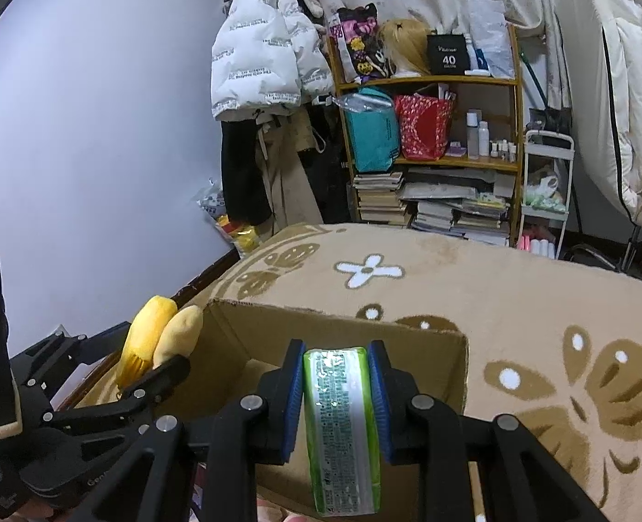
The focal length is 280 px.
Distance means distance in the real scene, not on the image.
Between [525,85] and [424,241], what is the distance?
94.7 cm

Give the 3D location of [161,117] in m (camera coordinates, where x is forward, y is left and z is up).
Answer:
(0.959, 0.682, 0.615)

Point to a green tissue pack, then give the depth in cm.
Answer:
[342, 430], 9.0 cm

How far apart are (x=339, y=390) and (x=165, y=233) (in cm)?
123.3

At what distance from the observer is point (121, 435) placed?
9.1 cm

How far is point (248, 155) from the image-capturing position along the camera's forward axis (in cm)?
103.9

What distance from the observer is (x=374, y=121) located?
93.2cm

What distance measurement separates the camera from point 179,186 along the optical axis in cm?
111.2

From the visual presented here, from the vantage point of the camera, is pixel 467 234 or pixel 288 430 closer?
pixel 288 430

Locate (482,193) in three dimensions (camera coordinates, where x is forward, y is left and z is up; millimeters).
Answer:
(990, -645, 279)

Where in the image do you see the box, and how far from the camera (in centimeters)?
[448, 376], 21.0 centimeters

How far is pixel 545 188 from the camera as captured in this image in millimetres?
774

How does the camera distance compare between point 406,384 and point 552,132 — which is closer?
point 406,384

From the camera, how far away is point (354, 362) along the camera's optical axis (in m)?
0.10

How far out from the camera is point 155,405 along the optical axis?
0.13 metres

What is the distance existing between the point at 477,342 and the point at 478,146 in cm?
93.7

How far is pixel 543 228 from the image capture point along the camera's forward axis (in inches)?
37.17

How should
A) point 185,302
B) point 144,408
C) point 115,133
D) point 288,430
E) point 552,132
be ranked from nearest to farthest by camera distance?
point 288,430
point 144,408
point 552,132
point 115,133
point 185,302

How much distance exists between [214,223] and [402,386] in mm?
1362
